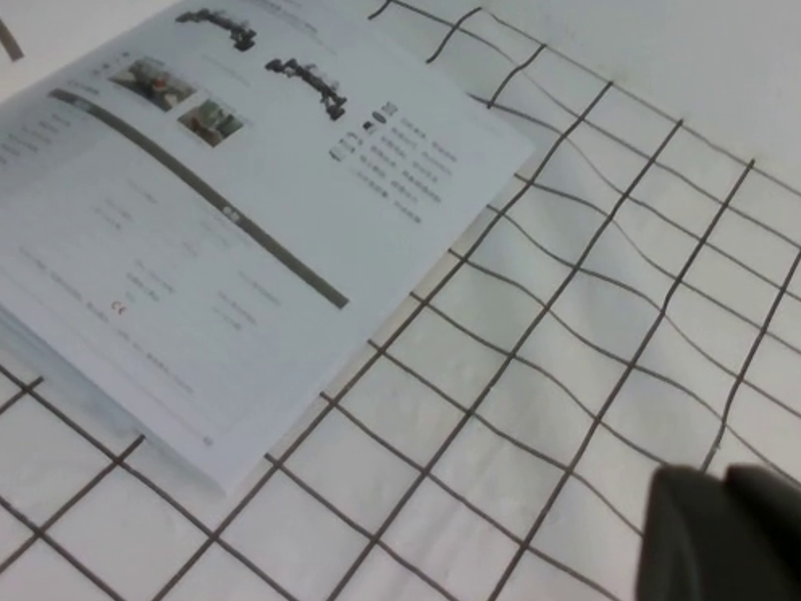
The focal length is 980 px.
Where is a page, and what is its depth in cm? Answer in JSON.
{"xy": [204, 214], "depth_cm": 44.8}
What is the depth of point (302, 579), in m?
0.36
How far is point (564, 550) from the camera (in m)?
0.39
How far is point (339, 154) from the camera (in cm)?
50.1
